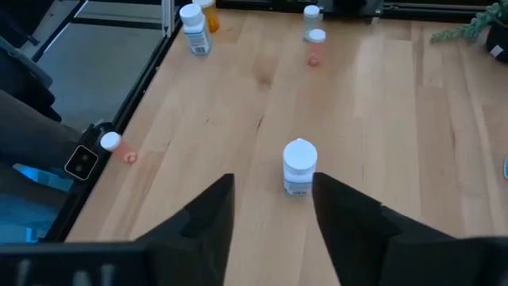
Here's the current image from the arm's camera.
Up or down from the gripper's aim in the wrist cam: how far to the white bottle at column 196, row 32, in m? A correction of 0.08 m up.
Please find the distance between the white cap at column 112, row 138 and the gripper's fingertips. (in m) Close to 0.34 m.
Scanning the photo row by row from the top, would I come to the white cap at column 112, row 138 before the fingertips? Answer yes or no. Yes.
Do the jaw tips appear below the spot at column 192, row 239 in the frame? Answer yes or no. No.
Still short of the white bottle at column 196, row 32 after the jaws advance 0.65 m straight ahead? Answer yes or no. no
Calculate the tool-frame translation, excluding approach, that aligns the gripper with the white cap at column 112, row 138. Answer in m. It's 0.21 m left and 0.07 m down.
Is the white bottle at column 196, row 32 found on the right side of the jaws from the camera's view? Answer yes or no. no
